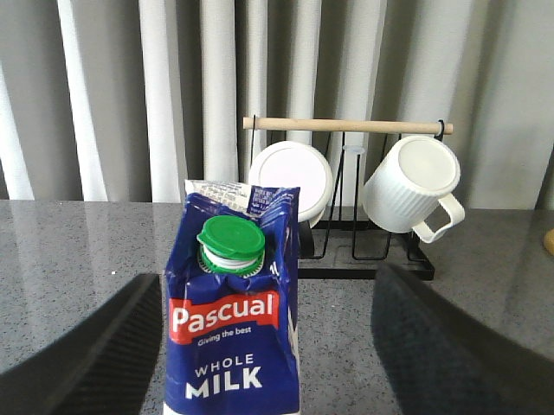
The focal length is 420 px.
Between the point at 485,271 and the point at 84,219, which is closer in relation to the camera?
the point at 485,271

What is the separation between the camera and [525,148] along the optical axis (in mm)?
671

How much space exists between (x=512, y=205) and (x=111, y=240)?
2.075 feet

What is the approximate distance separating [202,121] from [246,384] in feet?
1.704

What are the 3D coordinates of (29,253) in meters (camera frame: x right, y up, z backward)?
(-0.303, -0.080, -0.524)

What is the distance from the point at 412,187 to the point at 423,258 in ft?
0.489

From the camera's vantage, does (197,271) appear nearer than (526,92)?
Yes

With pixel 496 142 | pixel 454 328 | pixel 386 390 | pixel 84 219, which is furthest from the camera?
pixel 496 142

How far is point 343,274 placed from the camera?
499 mm

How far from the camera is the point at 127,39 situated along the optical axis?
613mm

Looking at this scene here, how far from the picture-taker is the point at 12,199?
26.27 inches

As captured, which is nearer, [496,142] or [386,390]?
[386,390]

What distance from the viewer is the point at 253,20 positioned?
1.871 feet

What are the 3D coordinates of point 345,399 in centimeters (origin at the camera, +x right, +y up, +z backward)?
(5.5, -17.1, -34.6)

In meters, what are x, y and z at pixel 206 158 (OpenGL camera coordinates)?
(-0.110, 0.046, -0.655)

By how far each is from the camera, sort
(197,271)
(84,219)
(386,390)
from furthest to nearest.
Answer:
(84,219)
(386,390)
(197,271)

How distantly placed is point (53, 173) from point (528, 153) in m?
0.745

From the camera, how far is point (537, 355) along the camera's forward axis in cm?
7.1

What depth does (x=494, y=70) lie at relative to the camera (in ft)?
2.120

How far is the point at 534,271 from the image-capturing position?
0.551m

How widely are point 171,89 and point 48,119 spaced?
0.660 feet

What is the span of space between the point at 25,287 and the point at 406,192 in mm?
418

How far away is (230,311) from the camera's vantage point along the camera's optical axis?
19.1 cm
